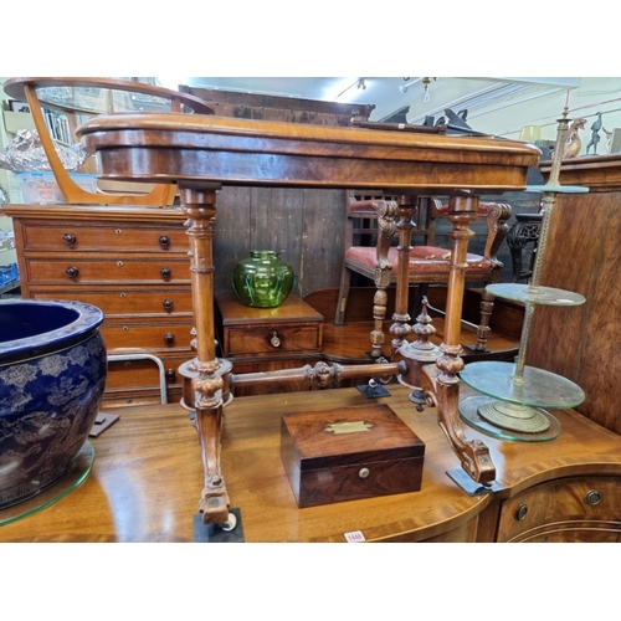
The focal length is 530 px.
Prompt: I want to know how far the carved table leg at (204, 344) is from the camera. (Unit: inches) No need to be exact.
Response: 41

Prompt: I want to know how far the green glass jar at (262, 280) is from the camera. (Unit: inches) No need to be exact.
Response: 73

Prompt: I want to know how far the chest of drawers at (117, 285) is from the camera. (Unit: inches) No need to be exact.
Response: 62

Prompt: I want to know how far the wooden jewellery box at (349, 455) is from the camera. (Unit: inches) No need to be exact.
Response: 41

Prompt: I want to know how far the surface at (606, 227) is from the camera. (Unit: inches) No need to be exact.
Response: 52

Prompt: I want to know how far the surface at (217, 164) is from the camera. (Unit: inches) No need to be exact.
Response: 35

